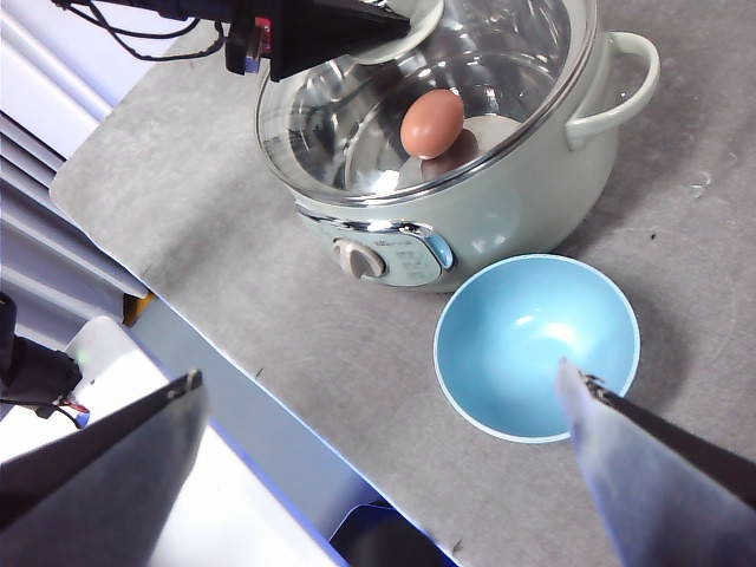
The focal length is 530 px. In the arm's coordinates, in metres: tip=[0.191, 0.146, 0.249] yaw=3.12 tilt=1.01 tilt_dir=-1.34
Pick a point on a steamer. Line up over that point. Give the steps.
Steamer: pixel (508, 201)
Going straight down, the gripper lands at: (526, 534)
Error right in the picture ≈ 0.027 m, ignoring height (the point only appears left of the landing spot because of the viewpoint)
Error up in the picture ≈ 0.167 m
Picture right, in the arm's axes = (cos(yaw), sin(yaw)) = (cos(3.12), sin(3.12)) = (-1.000, 0.022)
Picture up, in the arm's axes = (-sin(yaw), cos(yaw)) = (-0.022, -1.000)
Move = error right × picture right + error up × picture up = 0.027 × (-1.000, 0.022) + 0.167 × (-0.022, -1.000) = (-0.031, -0.166) m
Goal = tip + move = (0.191, 0.146) + (-0.031, -0.166) = (0.160, -0.020) m
Distance to move = √((-0.031)² + (-0.166)²) = 0.169 m
Already lined up (within 0.02 m)? 0.169 ≥ 0.02, so no
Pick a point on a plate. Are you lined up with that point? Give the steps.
Plate: pixel (538, 344)
Going straight down, the gripper lands at: (526, 534)
Error right in the picture ≈ 0.025 m
Error up in the picture ≈ 0.117 m
Picture right, in the arm's axes = (cos(yaw), sin(yaw)) = (cos(3.12), sin(3.12)) = (-1.000, 0.022)
Picture up, in the arm's axes = (-sin(yaw), cos(yaw)) = (-0.022, -1.000)
Move = error right × picture right + error up × picture up = 0.025 × (-1.000, 0.022) + 0.117 × (-0.022, -1.000) = (-0.028, -0.116) m
Goal = tip + move = (0.191, 0.146) + (-0.028, -0.116) = (0.163, 0.030) m
Distance to move = √((-0.028)² + (-0.116)²) = 0.119 m
Lined up (within 0.02 m)? 0.119 ≥ 0.02, so no
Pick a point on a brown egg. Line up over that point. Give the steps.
Brown egg: pixel (431, 122)
Going straight down, the gripper lands at: (526, 534)
Error right in the picture ≈ -0.019 m
Error up in the picture ≈ 0.263 m
Picture right, in the arm's axes = (cos(yaw), sin(yaw)) = (cos(3.12), sin(3.12)) = (-1.000, 0.022)
Picture up, in the arm's axes = (-sin(yaw), cos(yaw)) = (-0.022, -1.000)
Move = error right × picture right + error up × picture up = -0.019 × (-1.000, 0.022) + 0.263 × (-0.022, -1.000) = (0.013, -0.263) m
Goal = tip + move = (0.191, 0.146) + (0.013, -0.263) = (0.204, -0.117) m
Distance to move = √(0.013² + (-0.263)²) = 0.263 m
Already lined up (within 0.02 m)? 0.263 ≥ 0.02, so no
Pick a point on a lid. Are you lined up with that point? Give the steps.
Lid: pixel (343, 106)
Going straight down, the gripper lands at: (526, 534)
Error right in the picture ≈ -0.091 m
Error up in the picture ≈ 0.306 m
Picture right, in the arm's axes = (cos(yaw), sin(yaw)) = (cos(3.12), sin(3.12)) = (-1.000, 0.022)
Picture up, in the arm's axes = (-sin(yaw), cos(yaw)) = (-0.022, -1.000)
Move = error right × picture right + error up × picture up = -0.091 × (-1.000, 0.022) + 0.306 × (-0.022, -1.000) = (0.084, -0.308) m
Goal = tip + move = (0.191, 0.146) + (0.084, -0.308) = (0.275, -0.162) m
Distance to move = √(0.084² + (-0.308)²) = 0.319 m
Lined up (within 0.02 m)? 0.319 ≥ 0.02, so no
